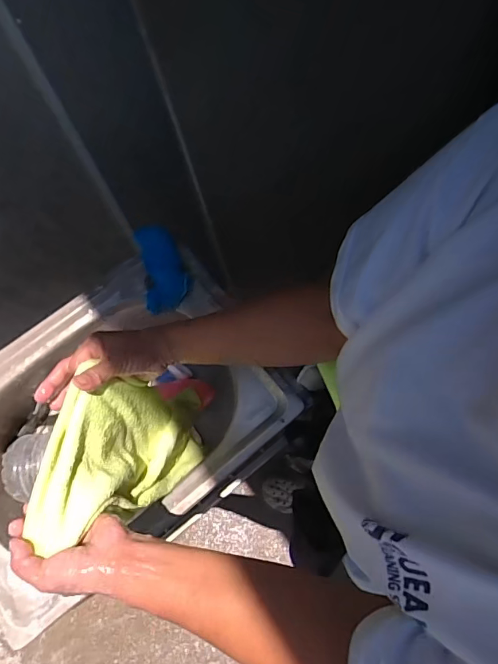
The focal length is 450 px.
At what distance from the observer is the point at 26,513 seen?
1.354 feet

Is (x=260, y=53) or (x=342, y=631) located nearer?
(x=342, y=631)

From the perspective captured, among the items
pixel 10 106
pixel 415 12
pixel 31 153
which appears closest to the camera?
pixel 415 12

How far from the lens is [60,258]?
0.98 meters

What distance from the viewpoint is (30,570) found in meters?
0.38

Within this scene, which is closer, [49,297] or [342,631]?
[342,631]

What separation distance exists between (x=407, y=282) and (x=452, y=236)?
0.05m

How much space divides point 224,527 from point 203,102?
41.77 inches

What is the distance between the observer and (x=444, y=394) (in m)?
0.27

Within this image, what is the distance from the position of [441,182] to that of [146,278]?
0.51 metres

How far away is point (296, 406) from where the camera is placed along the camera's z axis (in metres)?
0.62

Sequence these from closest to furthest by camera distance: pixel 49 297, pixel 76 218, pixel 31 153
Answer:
pixel 31 153, pixel 76 218, pixel 49 297

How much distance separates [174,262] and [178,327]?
8.64 inches

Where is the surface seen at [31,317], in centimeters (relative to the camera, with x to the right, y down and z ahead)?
(-50.4, -3.4, 103.6)

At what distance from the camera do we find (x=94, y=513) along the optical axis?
1.387ft

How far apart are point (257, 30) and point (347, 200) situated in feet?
1.31

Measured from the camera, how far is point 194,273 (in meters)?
0.68

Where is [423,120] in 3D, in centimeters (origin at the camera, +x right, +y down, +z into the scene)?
(31.4, -38.2, 80.5)

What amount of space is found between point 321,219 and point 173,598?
81.1 centimetres

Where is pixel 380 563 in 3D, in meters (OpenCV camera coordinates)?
(0.092, 0.162, 0.312)

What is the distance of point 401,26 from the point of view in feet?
1.97

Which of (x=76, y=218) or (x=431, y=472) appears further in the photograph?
(x=76, y=218)

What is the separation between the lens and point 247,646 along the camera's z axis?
335 mm
